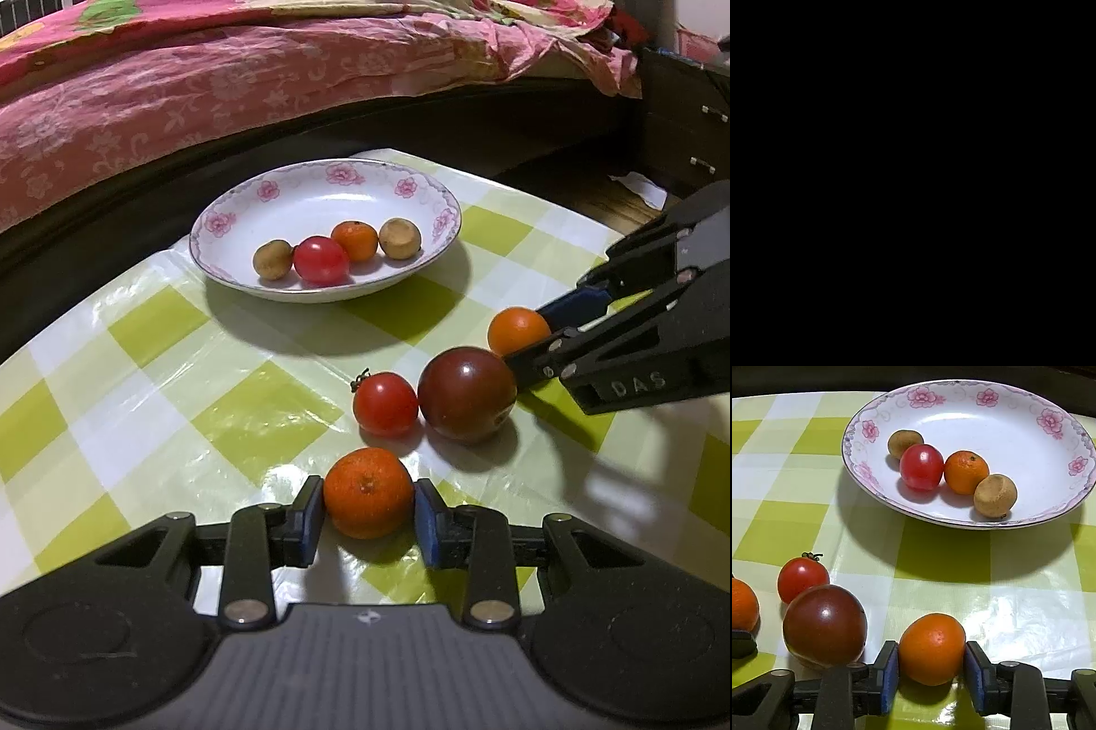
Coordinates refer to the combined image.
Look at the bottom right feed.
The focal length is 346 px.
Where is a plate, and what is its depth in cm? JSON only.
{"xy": [1088, 448], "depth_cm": 22.6}
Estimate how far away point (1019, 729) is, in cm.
6.4
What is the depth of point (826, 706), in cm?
7.4
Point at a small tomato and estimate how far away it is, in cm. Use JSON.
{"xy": [803, 579], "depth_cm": 17.3}
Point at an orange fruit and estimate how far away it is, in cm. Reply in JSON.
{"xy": [932, 649], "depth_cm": 13.2}
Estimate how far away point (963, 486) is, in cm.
22.0
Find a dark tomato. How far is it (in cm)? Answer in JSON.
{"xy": [825, 626], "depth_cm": 14.2}
